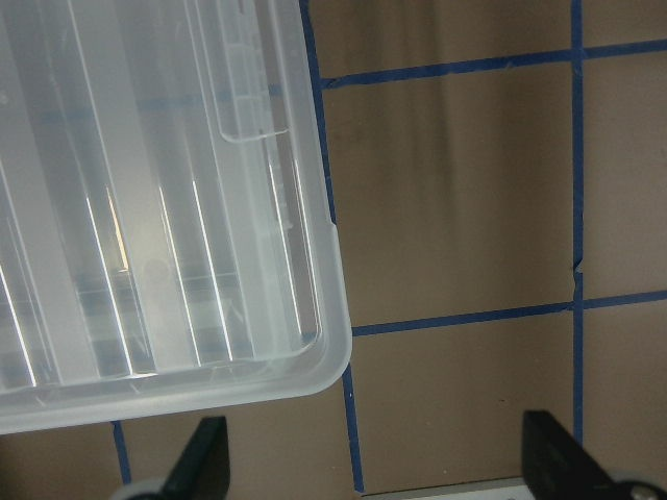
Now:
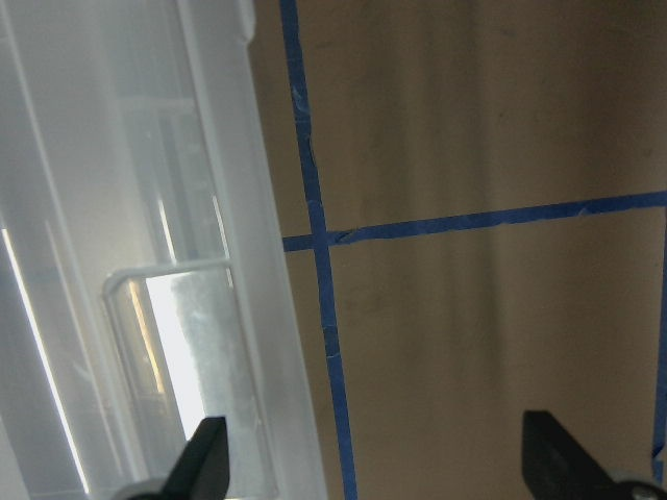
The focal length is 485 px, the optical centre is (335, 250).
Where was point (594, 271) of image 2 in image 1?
[520, 112]
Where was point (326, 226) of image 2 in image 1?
[320, 74]
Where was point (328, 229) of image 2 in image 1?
[321, 76]
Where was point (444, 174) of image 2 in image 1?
[406, 34]
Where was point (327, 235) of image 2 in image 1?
[320, 81]
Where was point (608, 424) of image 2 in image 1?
[537, 240]
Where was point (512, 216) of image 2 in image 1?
[456, 67]
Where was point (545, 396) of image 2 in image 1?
[487, 215]
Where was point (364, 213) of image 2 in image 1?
[347, 63]
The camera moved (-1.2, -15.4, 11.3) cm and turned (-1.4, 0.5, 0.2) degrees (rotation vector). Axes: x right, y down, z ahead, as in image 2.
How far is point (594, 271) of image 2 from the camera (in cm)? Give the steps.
Match in image 1: (520, 112)
Lens distortion: small
With the camera's turn undone = (520, 112) rotated by (1.4, -0.5, -0.2) degrees = (516, 99)
Shift in y = 99 - 271 = -172 px
Pixels from centre = 99 - 250 = -151 px
Depth = (focal length * move down - pixels from centre * move ahead) / shift = (485 * (-15.4) - (-151) * 11.3) / (-172) = (-7469 - (-1706.3)) / (-172) = -5762.7 / (-172) = 33.5 cm
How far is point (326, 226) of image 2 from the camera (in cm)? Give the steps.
Match in image 1: (320, 74)
Lens distortion: small
With the camera's turn undone = (320, 74) rotated by (1.4, -0.5, -0.2) degrees = (315, 60)
Shift in y = 60 - 226 = -166 px
Pixels from centre = 60 - 250 = -190 px
Depth = (focal length * move down - pixels from centre * move ahead) / shift = (485 * (-15.4) - (-190) * 11.3) / (-166) = (-7469 - (-2147)) / (-166) = -5322 / (-166) = 32.1 cm
